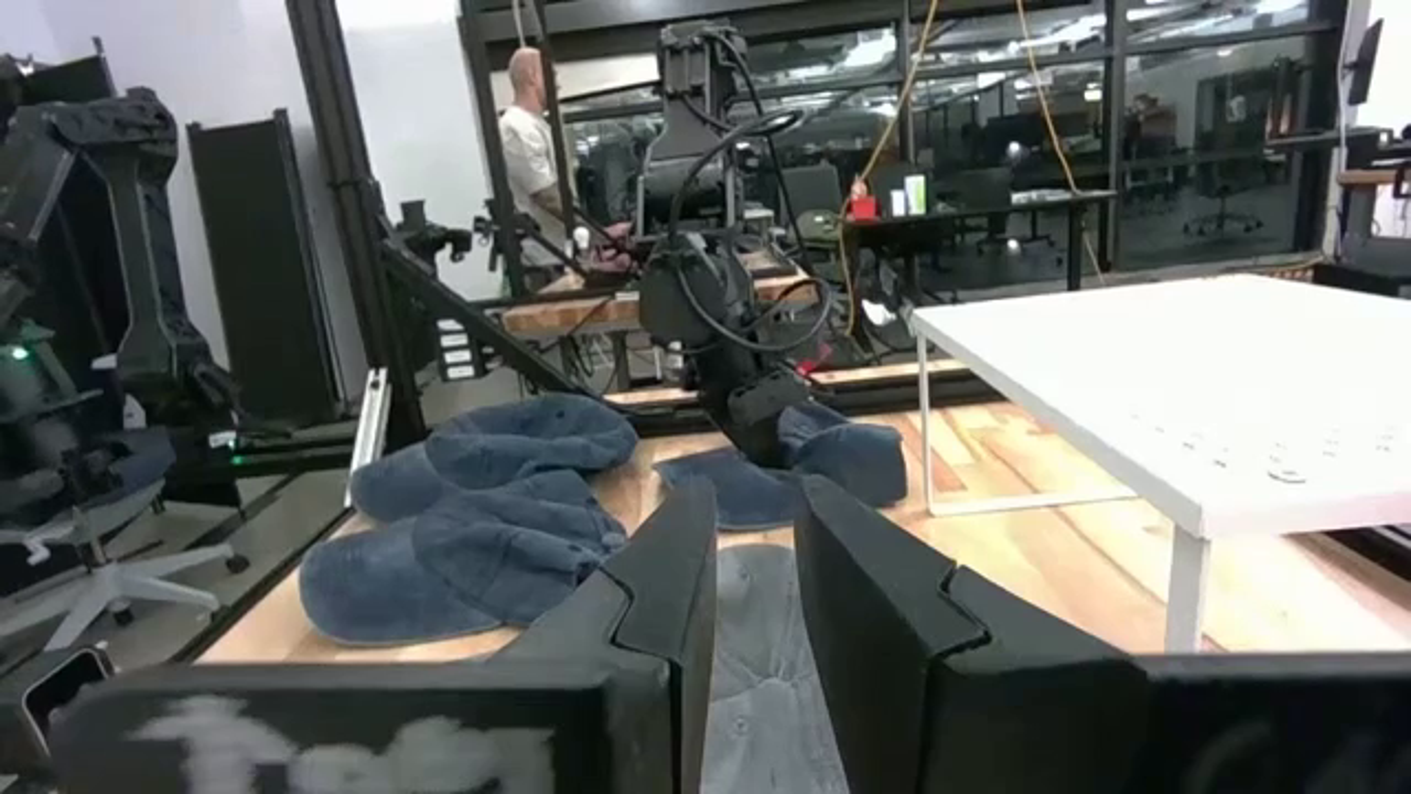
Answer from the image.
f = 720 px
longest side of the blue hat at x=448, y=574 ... 8.4 inches
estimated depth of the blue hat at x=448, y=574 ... 18.1 inches
